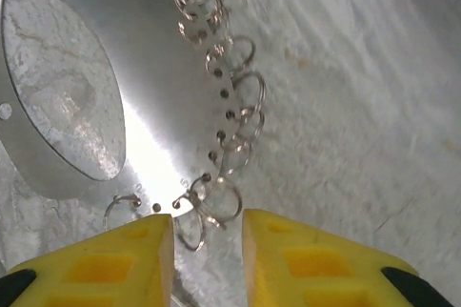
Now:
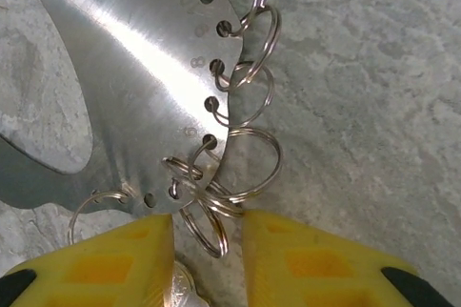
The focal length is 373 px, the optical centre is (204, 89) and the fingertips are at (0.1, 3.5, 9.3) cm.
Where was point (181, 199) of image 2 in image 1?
[180, 208]
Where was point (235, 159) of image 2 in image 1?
[218, 191]
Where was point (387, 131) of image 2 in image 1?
[302, 191]
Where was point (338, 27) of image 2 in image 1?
[289, 130]
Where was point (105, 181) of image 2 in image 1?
[125, 190]
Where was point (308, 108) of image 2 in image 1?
[263, 170]
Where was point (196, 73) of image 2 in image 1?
[207, 136]
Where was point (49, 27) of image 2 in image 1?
[108, 78]
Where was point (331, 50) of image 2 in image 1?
[283, 141]
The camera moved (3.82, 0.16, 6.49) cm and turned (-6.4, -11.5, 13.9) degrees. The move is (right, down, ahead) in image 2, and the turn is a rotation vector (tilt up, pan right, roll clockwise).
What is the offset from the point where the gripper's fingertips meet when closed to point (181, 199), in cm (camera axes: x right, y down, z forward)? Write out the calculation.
Same point in image 1: (180, 208)
Lens distortion: small
With the camera's turn undone = (180, 208) rotated by (6.4, 11.5, -13.9) degrees = (278, 158)
Disparity in x = 278 - 181 = 97 px
Pixels from centre = 278 - 204 = 74 px
Depth = (focal length * move right - pixels from centre * move ahead) / disparity = (373 * 3.82 - 74 * 6.49) / 97 = (1424.86 - 480.26) / 97 = 944.6 / 97 = 9.7 cm
Right of the camera = (x - centre x) * depth / focal length = (181 - 204) * 9.7 / 373 = -0.6 cm
Down from the camera = (y - centre y) * depth / focal length = (199 - 89) * 9.7 / 373 = 2.9 cm
From the fingertips = (right, down, depth) - fingertips = (-0.6, 2.9, 9.7) - (0.1, 3.5, 9.3) = (-0.7, -0.6, 0.4) cm
Between the fingers? maybe
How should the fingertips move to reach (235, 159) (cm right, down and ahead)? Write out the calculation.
Same point in image 1: (218, 191)
Lens distortion: small
With the camera's turn undone = (218, 191) rotated by (6.4, 11.5, -13.9) degrees = (312, 135)
Disparity in x = 312 - 235 = 77 px
Pixels from centre = 312 - 204 = 108 px
Depth = (focal length * move right - pixels from centre * move ahead) / disparity = (373 * 3.82 - 108 * 6.49) / 77 = (1424.86 - 700.92) / 77 = 723.94 / 77 = 9.4 cm
Right of the camera = (x - centre x) * depth / focal length = (235 - 204) * 9.4 / 373 = 0.8 cm
Down from the camera = (y - centre y) * depth / focal length = (159 - 89) * 9.4 / 373 = 1.8 cm
From the fingertips = (right, down, depth) - fingertips = (0.8, 1.8, 9.4) - (0.1, 3.5, 9.3) = (0.7, -1.7, 0.1) cm
Between the fingers? maybe
